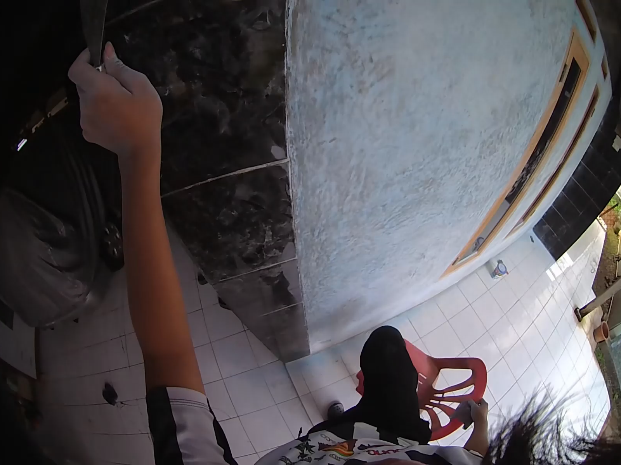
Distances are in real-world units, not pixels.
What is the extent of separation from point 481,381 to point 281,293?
79.5 cm

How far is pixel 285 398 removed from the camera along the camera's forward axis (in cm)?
134.9

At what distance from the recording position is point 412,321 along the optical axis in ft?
5.333

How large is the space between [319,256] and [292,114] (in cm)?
34.9

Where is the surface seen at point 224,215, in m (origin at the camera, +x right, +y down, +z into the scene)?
(-0.137, -0.026, 0.360)

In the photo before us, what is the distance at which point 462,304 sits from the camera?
5.542 ft

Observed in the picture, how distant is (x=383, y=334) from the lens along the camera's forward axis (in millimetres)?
709

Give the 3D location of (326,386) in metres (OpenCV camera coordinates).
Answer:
(0.083, 1.042, 1.370)

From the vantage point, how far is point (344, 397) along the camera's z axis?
51.14 inches

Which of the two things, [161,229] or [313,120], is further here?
[313,120]

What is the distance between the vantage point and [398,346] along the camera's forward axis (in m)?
0.650

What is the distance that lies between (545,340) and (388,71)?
2700 millimetres

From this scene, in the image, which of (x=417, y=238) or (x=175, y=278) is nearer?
(x=175, y=278)

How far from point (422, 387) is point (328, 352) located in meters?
0.798

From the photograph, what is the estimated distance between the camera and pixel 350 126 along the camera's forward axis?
0.316 meters

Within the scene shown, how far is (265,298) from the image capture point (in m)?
0.609

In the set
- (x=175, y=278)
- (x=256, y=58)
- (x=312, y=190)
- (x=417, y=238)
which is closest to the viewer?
(x=256, y=58)

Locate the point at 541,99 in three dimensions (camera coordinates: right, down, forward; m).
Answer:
(0.671, -0.416, 0.368)

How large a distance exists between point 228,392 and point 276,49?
189.1 centimetres

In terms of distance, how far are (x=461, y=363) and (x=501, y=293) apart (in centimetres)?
152.0

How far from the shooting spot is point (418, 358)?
1041 mm

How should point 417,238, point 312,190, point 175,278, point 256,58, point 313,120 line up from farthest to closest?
point 417,238 → point 312,190 → point 313,120 → point 175,278 → point 256,58

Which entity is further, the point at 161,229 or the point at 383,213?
the point at 383,213
